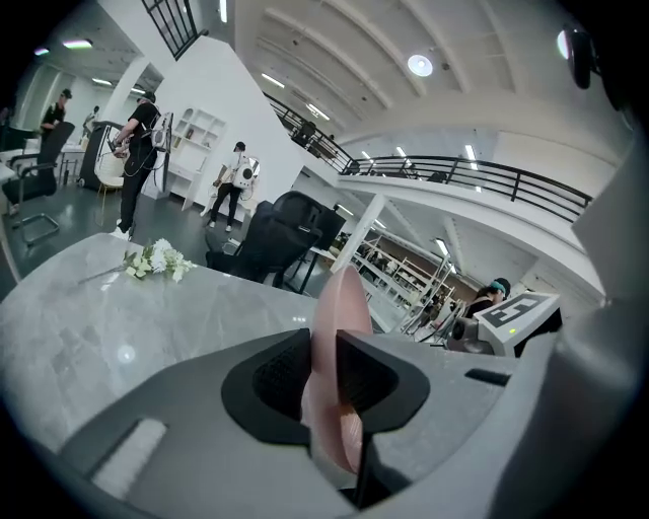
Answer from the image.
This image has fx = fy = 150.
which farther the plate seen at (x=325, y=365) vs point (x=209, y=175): point (x=209, y=175)
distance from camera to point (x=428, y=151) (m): 3.13
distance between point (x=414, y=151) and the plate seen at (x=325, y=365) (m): 5.24
